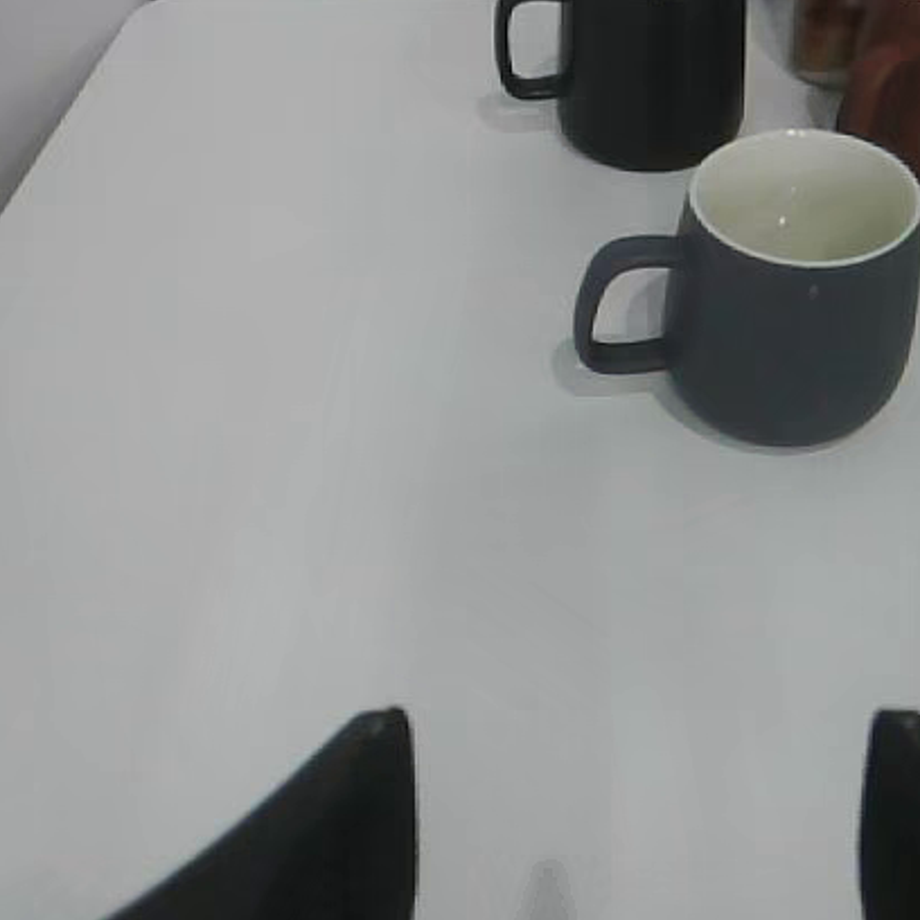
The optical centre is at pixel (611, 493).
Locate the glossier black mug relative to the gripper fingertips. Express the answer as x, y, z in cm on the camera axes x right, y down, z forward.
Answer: (0.8, -21.8, 37.0)
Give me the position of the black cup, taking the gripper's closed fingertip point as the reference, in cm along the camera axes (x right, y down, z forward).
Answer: (5.5, -9.9, 23.0)
